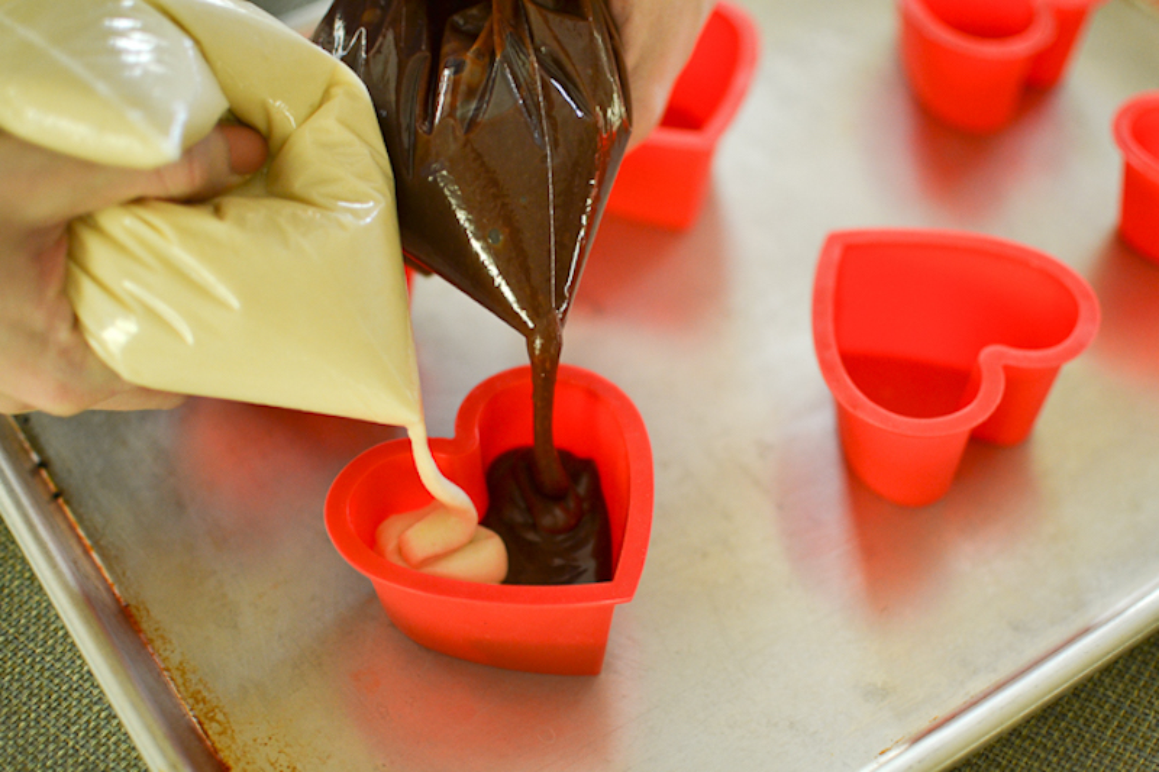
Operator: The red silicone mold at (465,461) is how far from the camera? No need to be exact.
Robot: Around 12 in.
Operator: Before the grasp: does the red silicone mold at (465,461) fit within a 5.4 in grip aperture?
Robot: yes
